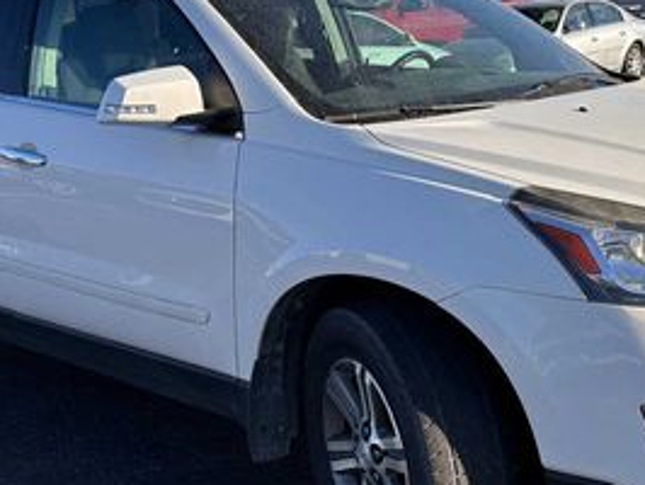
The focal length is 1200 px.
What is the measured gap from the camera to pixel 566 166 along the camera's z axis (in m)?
3.01

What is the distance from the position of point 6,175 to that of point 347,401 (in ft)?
5.38

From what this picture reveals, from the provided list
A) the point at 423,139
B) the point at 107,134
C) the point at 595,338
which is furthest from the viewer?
the point at 107,134

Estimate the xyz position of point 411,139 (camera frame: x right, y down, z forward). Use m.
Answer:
(0.24, -0.27, 3.18)

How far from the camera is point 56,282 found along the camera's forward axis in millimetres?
4112

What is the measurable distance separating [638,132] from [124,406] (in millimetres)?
2545

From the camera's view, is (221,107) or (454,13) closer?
(221,107)

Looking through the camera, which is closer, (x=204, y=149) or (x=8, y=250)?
(x=204, y=149)

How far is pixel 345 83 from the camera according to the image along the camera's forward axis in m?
3.60

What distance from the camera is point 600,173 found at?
2981 mm

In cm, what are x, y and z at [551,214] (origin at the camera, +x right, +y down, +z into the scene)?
(53, -6, 278)

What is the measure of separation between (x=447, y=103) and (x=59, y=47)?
4.65ft

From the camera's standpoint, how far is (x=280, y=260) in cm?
329

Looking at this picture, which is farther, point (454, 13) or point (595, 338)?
point (454, 13)

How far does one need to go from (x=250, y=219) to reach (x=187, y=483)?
1257 mm

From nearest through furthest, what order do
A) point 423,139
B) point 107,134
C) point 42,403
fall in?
1. point 423,139
2. point 107,134
3. point 42,403

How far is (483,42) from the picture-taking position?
423cm

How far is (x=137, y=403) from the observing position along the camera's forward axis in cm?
500

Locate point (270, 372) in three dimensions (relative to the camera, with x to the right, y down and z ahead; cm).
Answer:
(-15, 37, 345)

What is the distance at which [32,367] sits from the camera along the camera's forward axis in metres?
5.58

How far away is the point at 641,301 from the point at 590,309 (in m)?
0.11

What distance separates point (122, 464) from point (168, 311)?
94 cm

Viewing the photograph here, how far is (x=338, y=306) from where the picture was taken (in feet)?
10.7
